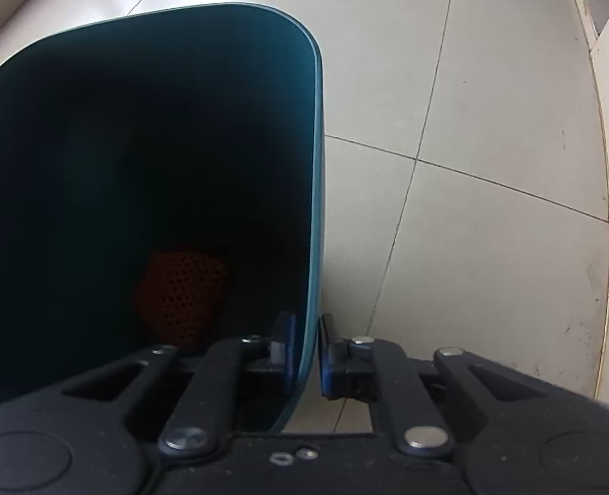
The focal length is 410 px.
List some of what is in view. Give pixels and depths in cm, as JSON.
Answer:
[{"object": "floor", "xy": [480, 84], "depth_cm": 52.6}]

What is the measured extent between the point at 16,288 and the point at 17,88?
12.6 cm

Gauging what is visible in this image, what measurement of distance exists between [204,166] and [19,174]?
13.5cm

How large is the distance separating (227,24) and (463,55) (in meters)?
0.51

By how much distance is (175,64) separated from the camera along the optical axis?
200 mm

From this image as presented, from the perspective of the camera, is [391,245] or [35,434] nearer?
[35,434]

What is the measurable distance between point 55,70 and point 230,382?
8.96 inches

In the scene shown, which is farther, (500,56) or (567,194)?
(500,56)

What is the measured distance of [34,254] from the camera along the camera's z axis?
0.23 m

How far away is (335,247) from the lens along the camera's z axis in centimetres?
44.2

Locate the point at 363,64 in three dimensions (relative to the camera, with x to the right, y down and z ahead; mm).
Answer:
(85, -265, 547)

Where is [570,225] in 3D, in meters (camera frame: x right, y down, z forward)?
(0.332, -0.023, 0.432)

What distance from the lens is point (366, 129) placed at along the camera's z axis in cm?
50.0

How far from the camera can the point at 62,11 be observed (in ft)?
2.28

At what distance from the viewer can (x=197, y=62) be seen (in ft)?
0.65

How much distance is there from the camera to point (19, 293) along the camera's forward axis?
0.711 ft

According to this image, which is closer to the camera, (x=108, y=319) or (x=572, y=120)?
(x=108, y=319)

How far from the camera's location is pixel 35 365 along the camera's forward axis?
0.712 ft
